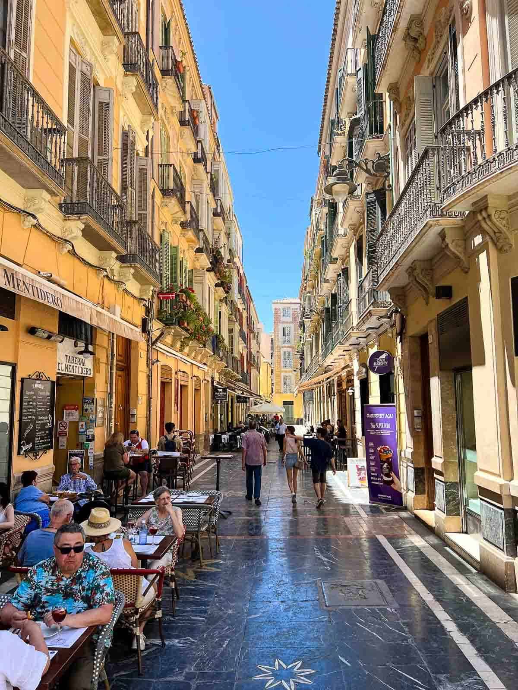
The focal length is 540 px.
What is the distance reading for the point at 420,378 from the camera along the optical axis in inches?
411

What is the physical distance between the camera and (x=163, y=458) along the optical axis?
38.9 feet

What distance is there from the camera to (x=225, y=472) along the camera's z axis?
17.7 metres

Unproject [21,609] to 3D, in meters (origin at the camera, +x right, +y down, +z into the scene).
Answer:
(-1.49, 1.66, 3.39)

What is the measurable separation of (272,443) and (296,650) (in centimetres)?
3114

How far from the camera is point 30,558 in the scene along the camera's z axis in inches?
179

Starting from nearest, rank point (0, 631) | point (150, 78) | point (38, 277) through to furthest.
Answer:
point (0, 631) → point (38, 277) → point (150, 78)

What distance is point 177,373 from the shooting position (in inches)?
786

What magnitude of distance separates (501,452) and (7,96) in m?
7.22

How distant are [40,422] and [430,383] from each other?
261 inches

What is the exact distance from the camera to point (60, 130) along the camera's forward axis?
8.33 meters

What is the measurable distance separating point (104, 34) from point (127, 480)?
9.03 m

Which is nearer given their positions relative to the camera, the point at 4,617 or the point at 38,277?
the point at 4,617

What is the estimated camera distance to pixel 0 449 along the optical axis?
7.32 meters

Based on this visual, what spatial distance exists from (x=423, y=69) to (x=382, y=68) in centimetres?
136

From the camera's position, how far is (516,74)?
5.71m

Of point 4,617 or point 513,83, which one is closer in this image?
point 4,617

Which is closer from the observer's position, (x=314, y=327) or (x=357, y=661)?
(x=357, y=661)

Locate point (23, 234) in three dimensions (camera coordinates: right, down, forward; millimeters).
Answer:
(-3307, -1546, 7582)

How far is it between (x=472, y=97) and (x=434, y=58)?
7.15 feet

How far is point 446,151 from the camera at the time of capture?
23.8 feet

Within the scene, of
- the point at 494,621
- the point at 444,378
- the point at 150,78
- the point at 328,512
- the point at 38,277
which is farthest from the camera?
the point at 150,78

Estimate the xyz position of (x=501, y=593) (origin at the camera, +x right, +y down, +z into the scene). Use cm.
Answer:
(261, 267, 581)
